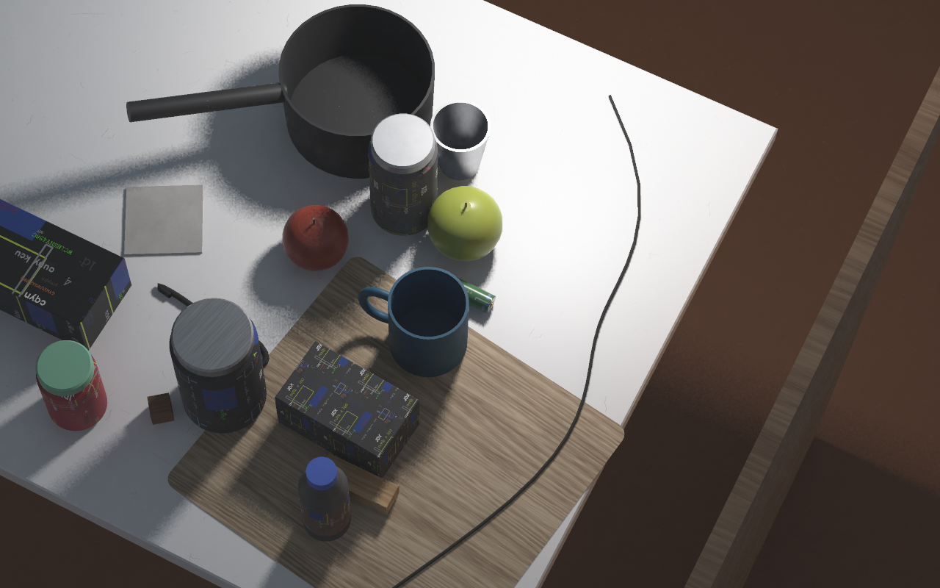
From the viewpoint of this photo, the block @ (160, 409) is 222 cm away.
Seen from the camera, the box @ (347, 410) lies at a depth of 218 cm.
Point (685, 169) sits 239 cm from the camera.
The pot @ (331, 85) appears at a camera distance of 243 cm.
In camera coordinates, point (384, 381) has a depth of 220 cm.
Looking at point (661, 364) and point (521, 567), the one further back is point (661, 364).
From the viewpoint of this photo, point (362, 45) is 243 cm away.
